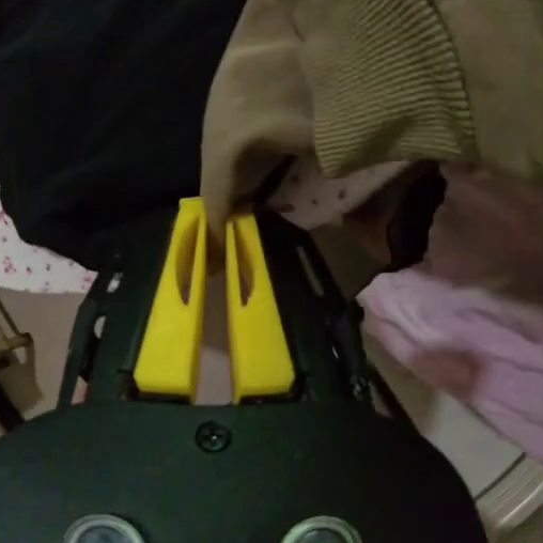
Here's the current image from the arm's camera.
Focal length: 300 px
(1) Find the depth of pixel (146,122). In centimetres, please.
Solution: 20.0 centimetres
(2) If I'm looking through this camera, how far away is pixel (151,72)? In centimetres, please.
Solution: 19.2 centimetres
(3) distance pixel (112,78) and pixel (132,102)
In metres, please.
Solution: 0.034 metres
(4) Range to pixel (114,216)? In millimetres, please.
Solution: 209 millimetres
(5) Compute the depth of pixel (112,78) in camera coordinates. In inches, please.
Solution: 7.6 inches
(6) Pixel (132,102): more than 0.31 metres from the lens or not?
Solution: no
